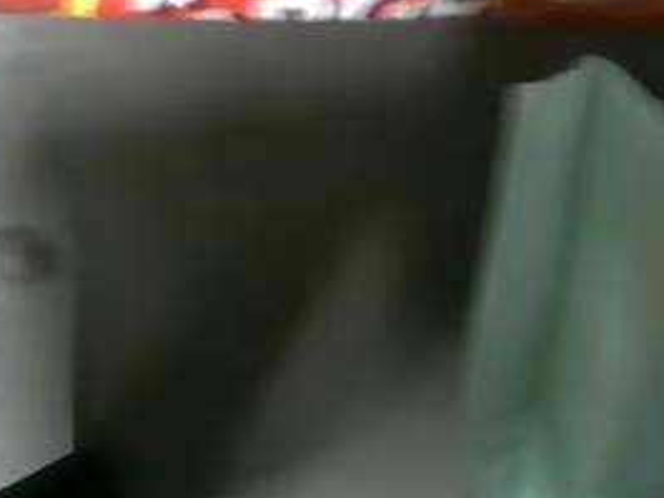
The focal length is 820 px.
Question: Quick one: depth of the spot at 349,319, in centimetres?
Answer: roughly 9.2 cm

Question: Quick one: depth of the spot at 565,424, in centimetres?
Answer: roughly 8.1 cm

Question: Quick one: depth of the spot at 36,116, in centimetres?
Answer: roughly 7.9 cm

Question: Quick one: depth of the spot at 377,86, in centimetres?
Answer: roughly 7.9 cm

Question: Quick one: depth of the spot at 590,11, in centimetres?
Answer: roughly 6.5 cm

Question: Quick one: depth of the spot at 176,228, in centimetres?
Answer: roughly 8.6 cm

